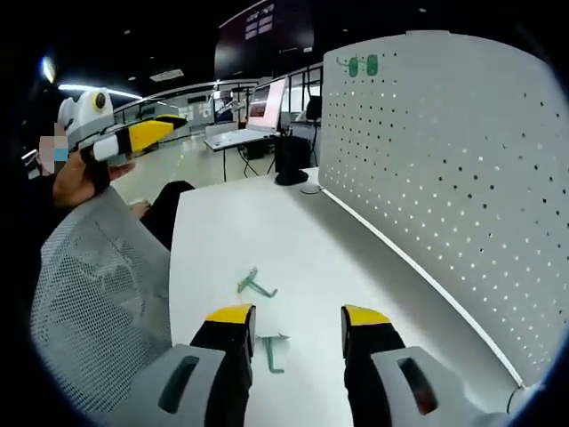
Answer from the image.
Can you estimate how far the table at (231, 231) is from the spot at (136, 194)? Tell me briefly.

The Euclidean distance from the spot at (136, 194) to the table at (231, 231) measures 334.2cm.

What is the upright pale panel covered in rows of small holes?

It is a pegboard.

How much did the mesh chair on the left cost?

The photo doesn't show the chair's price, so I can't tell.

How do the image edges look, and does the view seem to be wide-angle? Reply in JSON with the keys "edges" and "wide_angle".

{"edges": "dark and rounded", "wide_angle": true}

